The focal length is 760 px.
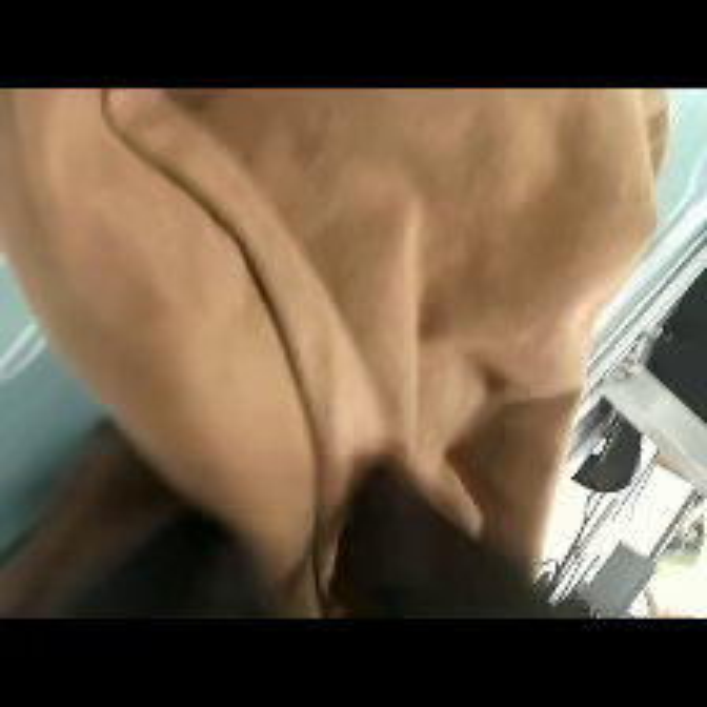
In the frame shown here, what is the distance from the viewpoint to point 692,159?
1.410 ft

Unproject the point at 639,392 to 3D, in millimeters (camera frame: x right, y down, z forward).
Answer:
(222, 20, 544)

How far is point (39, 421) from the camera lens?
169 millimetres

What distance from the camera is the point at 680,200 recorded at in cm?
45.3

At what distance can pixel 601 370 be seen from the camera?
51.0cm

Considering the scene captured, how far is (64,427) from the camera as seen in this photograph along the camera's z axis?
0.175m

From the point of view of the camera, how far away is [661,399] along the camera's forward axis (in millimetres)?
542

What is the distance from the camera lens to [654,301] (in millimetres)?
515

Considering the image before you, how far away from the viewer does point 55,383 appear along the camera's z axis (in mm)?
168

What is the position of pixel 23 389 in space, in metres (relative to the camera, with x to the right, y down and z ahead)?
(-0.065, 0.005, 0.162)

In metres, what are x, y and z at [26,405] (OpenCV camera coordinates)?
(-0.066, 0.009, 0.165)

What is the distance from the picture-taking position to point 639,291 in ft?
1.589
